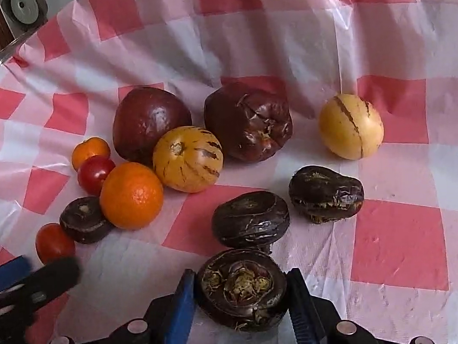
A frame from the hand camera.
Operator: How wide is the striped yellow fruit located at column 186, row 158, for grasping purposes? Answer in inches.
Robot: Approximately 1.8 inches.
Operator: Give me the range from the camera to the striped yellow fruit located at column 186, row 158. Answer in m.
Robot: Approximately 0.156 metres.
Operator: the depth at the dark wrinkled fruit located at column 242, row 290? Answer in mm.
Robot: Approximately 105 millimetres.
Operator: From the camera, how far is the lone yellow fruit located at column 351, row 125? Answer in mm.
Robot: Approximately 145 millimetres.
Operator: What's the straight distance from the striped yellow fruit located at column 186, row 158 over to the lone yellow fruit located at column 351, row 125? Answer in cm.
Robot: Approximately 10.2 centimetres.
